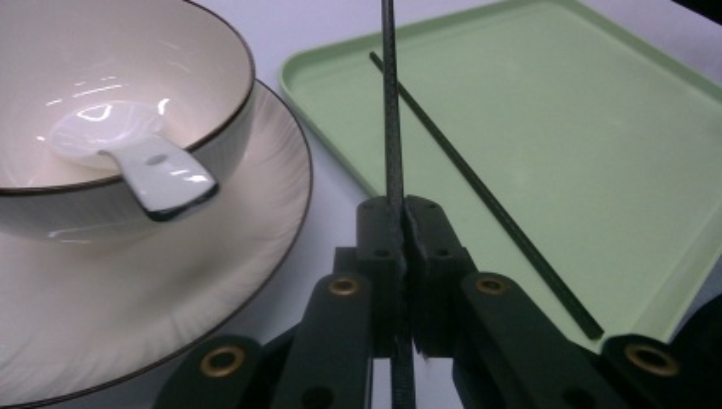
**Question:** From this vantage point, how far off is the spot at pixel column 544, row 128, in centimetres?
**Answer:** 27.5 cm

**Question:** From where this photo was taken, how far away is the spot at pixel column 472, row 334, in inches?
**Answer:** 2.5 in

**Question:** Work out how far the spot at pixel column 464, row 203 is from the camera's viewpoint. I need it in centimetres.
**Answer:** 21.6 cm

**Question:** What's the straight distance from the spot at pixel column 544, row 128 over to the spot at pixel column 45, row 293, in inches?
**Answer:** 12.0 in

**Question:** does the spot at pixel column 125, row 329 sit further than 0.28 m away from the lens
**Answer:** no

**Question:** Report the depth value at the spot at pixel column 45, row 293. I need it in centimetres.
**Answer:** 14.3 cm

